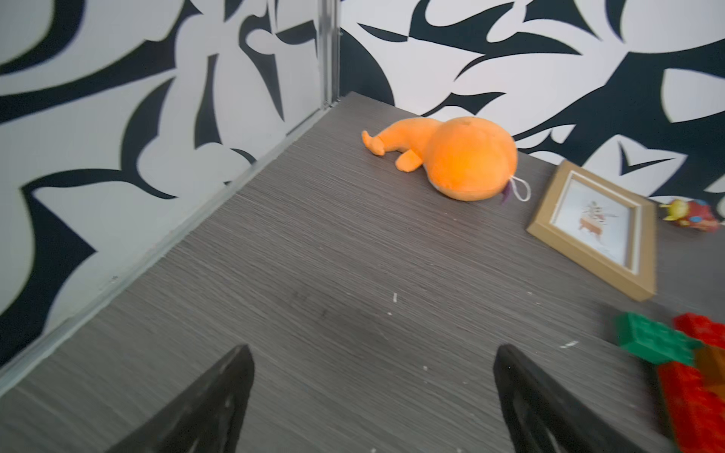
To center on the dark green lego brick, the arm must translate right.
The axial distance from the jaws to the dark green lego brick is 110 mm.
